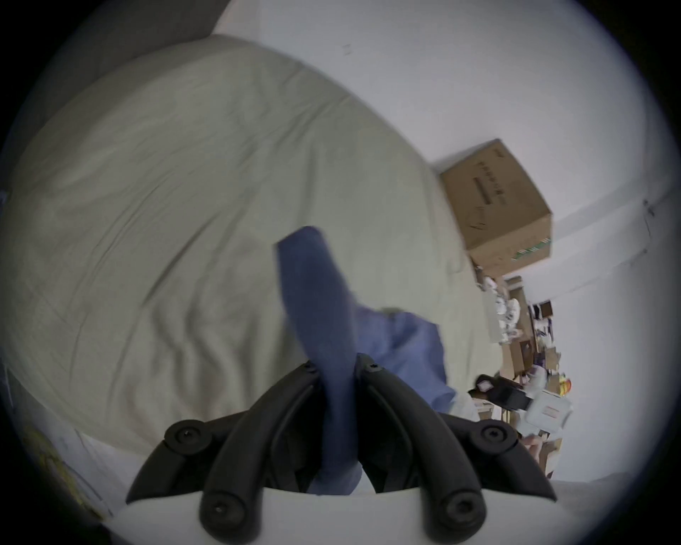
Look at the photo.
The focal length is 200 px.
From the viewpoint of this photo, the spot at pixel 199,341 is 151 millimeters away.
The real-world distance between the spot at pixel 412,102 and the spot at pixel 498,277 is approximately 1184 millimeters.
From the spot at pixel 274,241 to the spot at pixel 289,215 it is 49 millimeters.
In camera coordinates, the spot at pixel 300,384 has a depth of 75 millimeters.
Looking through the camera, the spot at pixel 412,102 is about 722 millimeters away.
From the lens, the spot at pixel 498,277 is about 1094 millimeters away.
